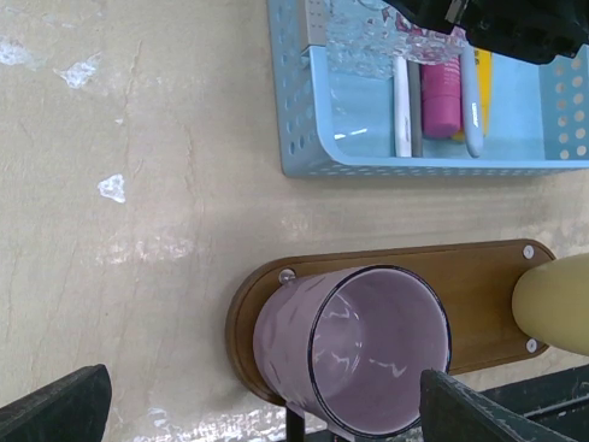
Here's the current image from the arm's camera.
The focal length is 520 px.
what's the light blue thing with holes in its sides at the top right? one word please basket
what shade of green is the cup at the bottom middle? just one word purple
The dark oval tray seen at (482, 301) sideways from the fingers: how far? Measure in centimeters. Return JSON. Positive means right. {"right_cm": 16.1}
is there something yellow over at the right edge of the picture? yes, there is
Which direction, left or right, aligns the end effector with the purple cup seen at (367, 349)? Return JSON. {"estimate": "right"}
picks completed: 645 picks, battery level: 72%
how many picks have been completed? 645 picks
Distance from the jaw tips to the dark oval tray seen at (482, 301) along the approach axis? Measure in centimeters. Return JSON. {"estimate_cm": 18.9}
